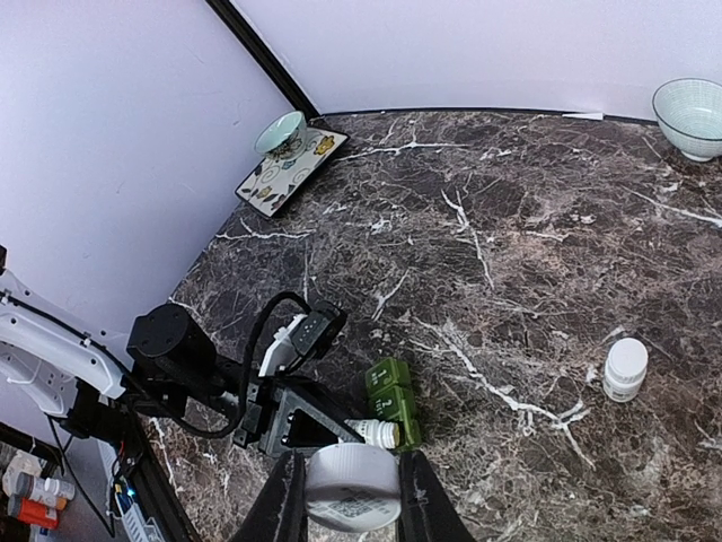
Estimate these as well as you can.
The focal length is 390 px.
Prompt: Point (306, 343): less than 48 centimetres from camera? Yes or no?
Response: yes

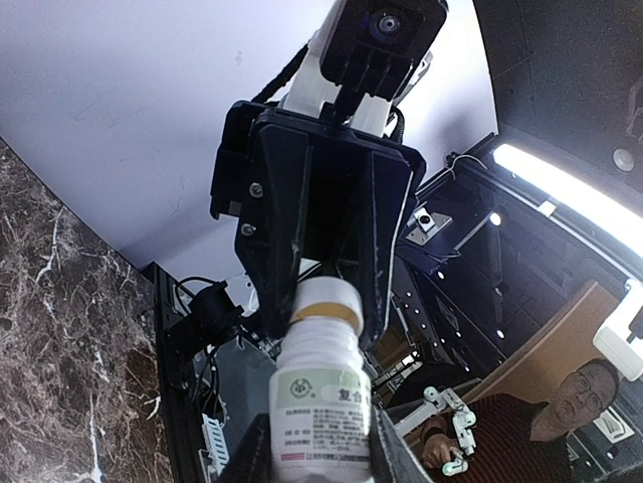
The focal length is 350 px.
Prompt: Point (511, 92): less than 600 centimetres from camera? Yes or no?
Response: yes

